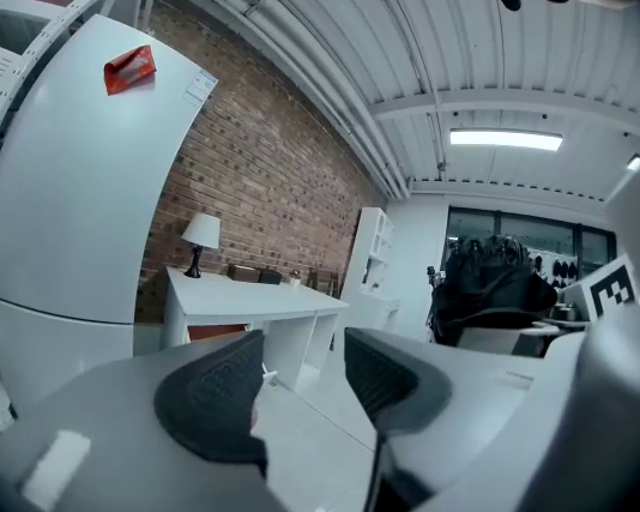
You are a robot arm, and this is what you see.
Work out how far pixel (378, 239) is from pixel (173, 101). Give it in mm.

The distance is about 2549 mm.

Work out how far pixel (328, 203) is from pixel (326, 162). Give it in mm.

The distance is about 459 mm.

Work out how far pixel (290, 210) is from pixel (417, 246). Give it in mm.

The distance is about 2640 mm.

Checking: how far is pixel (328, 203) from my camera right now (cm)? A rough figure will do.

It's roughly 200 cm from the lens.

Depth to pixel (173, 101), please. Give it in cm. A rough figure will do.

The depth is 32 cm.

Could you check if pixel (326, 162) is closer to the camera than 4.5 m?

yes

